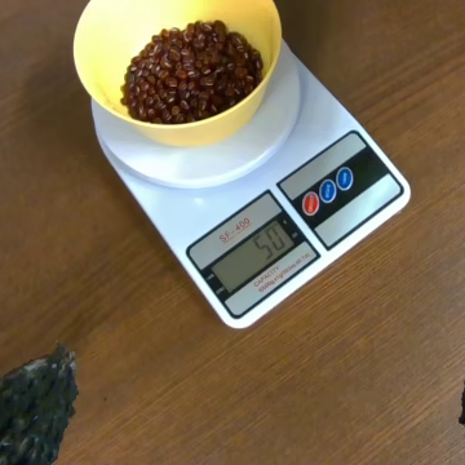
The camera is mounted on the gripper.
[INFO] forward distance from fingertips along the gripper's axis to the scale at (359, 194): 0.193 metres
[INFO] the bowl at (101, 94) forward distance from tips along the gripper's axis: 0.196 metres
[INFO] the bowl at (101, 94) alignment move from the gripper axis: left by 0.107 metres, then up by 0.036 metres
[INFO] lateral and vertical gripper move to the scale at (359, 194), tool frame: right by 0.056 metres, then down by 0.028 metres
